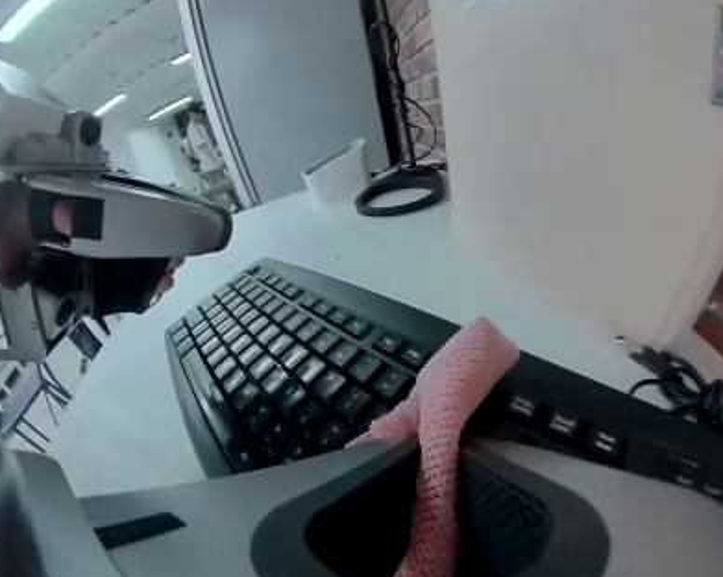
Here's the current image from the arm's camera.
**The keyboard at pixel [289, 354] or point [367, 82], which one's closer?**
the keyboard at pixel [289, 354]

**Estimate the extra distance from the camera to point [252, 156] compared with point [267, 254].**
50.8 centimeters

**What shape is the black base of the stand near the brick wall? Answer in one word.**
Ring

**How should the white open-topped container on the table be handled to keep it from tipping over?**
Grip it gently and keep it upright.

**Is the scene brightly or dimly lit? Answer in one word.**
Brightly

